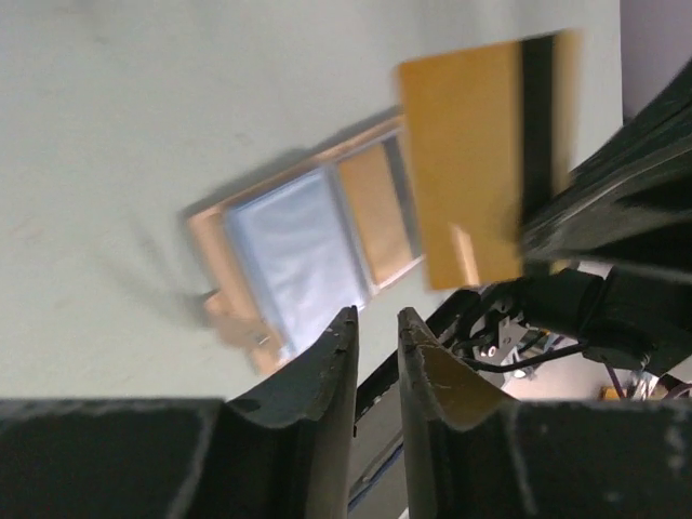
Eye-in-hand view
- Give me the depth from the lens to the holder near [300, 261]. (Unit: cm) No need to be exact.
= 27
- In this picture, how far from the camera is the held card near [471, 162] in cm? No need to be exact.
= 14
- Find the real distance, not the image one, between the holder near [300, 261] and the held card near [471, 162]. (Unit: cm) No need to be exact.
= 15
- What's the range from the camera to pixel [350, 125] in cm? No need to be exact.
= 28
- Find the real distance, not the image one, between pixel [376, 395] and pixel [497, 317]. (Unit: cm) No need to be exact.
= 15
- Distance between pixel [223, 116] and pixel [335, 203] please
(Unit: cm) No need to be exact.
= 8
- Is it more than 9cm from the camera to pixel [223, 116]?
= yes
